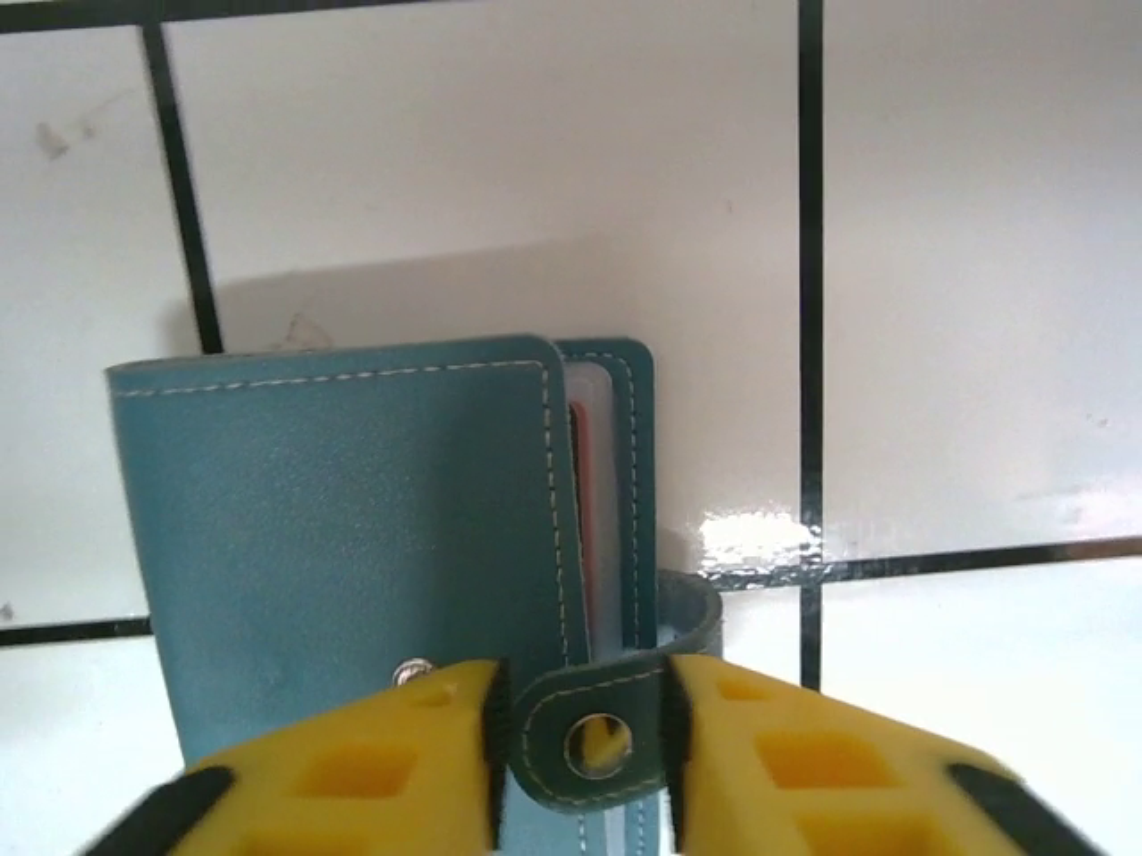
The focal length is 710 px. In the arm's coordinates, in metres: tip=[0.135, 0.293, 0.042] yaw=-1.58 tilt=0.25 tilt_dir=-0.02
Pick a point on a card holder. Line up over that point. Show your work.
Card holder: at (350, 516)
Going straight down, the gripper lands at: (585, 661)
Gap right in the image: about -0.033 m
Gap up in the image: about 0.021 m
Image right, in the arm's axes = (cos(yaw), sin(yaw)) = (cos(-1.58), sin(-1.58)) = (-0.009, -1.000)
Image up, in the arm's axes = (-sin(yaw), cos(yaw)) = (1.000, -0.009)
Move = gap right * image right + gap up * image up = -0.033 * (-0.009, -1.000) + 0.021 * (1.000, -0.009) = (0.021, 0.033) m
Target = tip + move = (0.135, 0.293) + (0.021, 0.033) = (0.156, 0.326) m
Distance to move = sqrt(0.021^2 + 0.033^2) = 0.039 m
Lined up to begin with (within 0.02 m)? 0.039 >= 0.02, so no
